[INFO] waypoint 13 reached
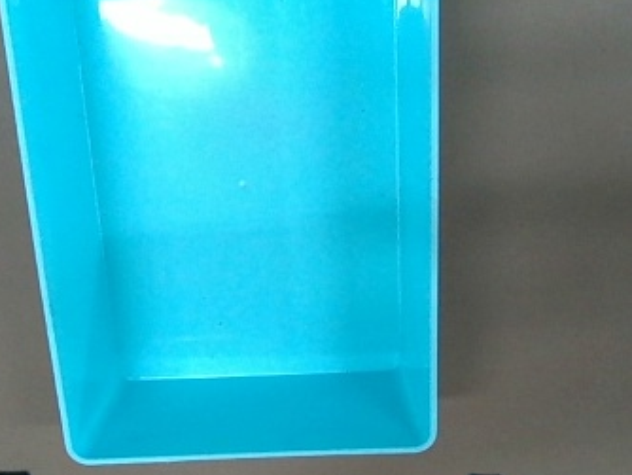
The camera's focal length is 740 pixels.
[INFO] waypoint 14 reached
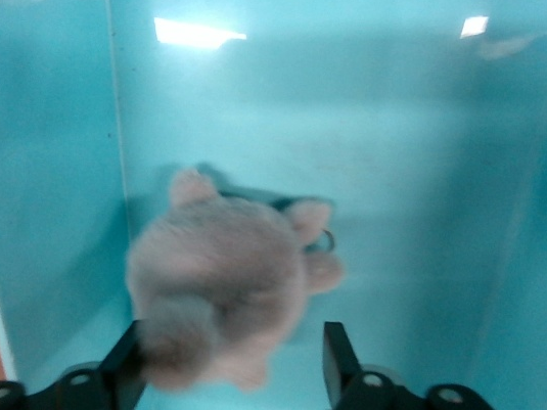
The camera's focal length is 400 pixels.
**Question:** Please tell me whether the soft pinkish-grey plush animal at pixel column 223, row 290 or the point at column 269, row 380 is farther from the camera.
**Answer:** The point at column 269, row 380.

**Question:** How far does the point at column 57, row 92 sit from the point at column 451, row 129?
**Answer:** 183 mm.

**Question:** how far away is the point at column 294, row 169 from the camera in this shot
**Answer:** 212 mm.

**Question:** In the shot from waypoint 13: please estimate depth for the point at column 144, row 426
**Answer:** 510 mm.

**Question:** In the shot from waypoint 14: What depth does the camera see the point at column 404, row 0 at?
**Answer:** 183 mm.

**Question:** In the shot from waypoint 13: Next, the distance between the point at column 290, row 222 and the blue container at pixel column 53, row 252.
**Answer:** 168 mm.

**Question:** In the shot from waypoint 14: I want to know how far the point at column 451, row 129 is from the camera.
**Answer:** 203 mm.

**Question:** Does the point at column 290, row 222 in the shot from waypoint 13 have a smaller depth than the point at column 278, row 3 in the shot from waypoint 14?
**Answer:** No.

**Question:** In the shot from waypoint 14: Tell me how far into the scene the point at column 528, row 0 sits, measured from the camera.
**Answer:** 183 mm.

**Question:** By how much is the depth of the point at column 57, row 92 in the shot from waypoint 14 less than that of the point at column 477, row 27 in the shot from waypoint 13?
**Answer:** 353 mm.

